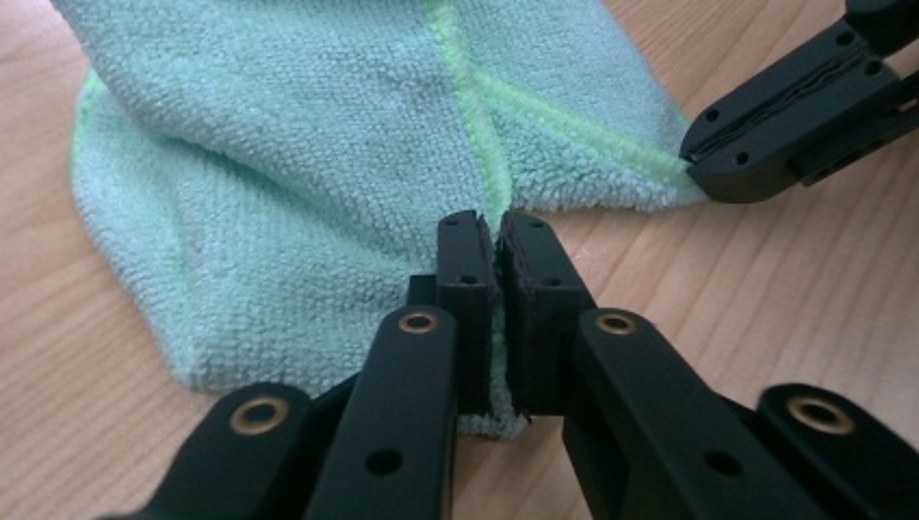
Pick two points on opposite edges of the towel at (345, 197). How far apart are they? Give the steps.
True size ≈ 15.4 cm
Endpoints: (74, 197), (701, 197)
Apparent size = 701 - 74 = 627 px
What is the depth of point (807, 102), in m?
0.104
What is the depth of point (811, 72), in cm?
10.7
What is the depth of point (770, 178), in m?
0.113
